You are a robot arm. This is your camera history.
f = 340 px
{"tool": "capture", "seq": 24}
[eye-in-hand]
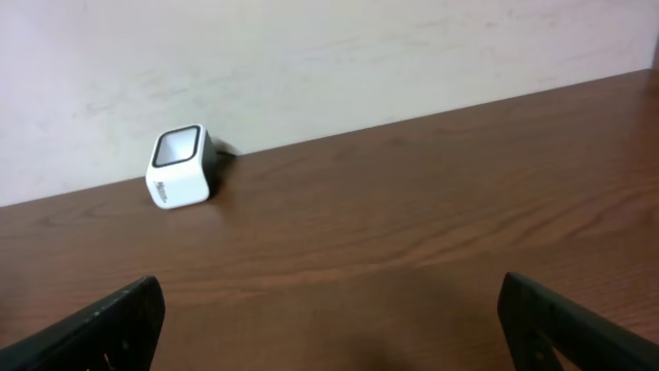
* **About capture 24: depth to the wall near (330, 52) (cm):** 52.6
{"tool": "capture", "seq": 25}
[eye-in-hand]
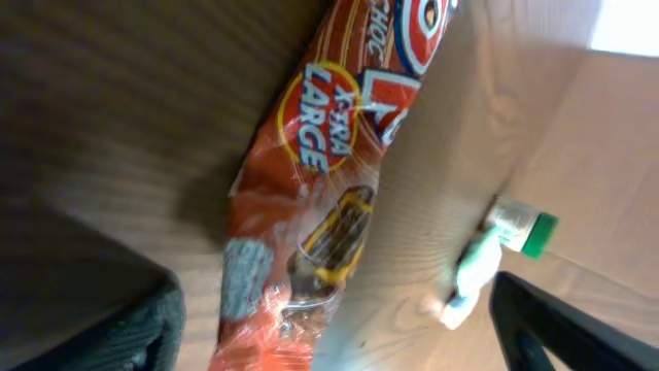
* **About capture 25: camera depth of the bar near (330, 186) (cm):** 9.5
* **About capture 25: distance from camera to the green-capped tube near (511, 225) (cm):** 46.1
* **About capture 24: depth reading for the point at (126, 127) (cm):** 59.1
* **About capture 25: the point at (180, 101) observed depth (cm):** 7.6
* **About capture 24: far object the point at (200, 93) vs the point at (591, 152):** point at (200, 93)
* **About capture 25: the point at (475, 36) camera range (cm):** 19.2
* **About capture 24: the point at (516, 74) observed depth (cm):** 54.3
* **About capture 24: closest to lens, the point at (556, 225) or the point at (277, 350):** point at (277, 350)
